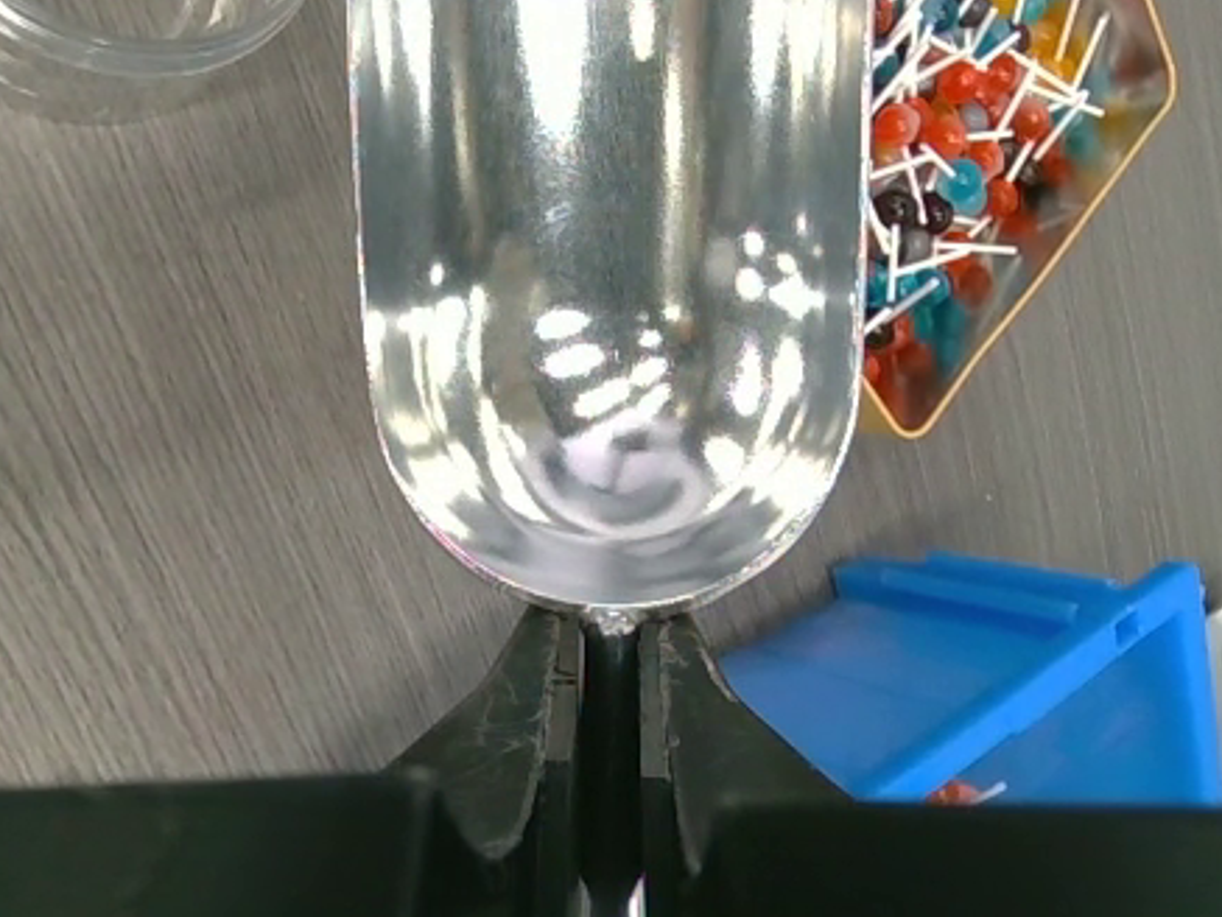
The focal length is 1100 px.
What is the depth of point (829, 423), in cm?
12.8
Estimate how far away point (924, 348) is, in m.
0.373
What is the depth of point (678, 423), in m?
0.126
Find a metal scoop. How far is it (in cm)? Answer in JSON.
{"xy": [613, 23], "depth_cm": 11.5}
